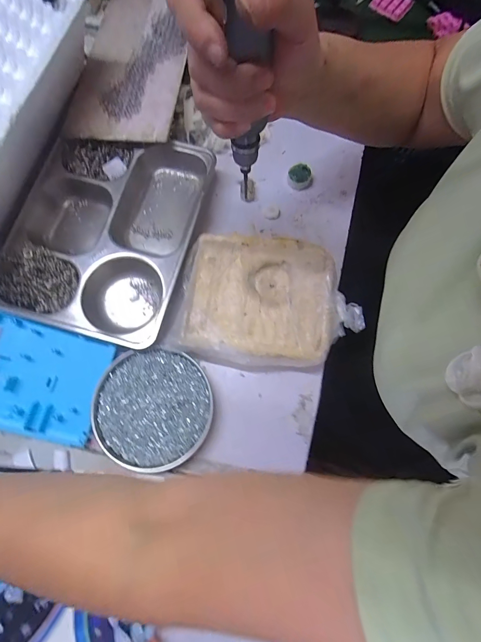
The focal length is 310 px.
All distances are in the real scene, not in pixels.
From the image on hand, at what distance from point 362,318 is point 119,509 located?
302mm

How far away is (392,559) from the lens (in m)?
0.136

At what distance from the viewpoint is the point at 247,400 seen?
15.25 inches

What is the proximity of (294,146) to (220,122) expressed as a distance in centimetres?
26.6

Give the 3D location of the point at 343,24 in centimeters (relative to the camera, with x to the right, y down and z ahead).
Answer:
(16.7, -47.9, 50.7)

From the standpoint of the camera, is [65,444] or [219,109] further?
[65,444]

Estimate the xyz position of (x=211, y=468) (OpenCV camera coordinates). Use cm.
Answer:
(-3.4, 17.1, 36.5)

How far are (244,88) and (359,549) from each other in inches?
10.23

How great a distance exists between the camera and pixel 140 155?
427 millimetres

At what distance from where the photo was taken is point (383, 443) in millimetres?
488

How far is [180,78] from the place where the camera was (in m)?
0.429

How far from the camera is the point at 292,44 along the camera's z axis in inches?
7.49

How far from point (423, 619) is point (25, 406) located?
0.407m

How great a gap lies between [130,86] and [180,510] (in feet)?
1.680

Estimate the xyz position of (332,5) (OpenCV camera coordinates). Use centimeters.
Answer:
(15.4, -52.5, 52.3)

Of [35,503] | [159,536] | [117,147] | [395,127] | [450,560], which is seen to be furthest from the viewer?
[117,147]

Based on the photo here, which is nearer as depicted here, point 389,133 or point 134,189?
point 389,133

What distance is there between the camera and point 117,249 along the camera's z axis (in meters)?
0.393

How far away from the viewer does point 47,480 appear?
27.7 centimetres

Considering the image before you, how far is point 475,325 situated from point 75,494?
1.121ft

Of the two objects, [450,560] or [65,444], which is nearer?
[450,560]

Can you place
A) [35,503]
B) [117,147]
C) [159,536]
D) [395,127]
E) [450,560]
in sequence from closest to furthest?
[450,560] → [159,536] → [35,503] → [395,127] → [117,147]

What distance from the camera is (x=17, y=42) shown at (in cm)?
33.6
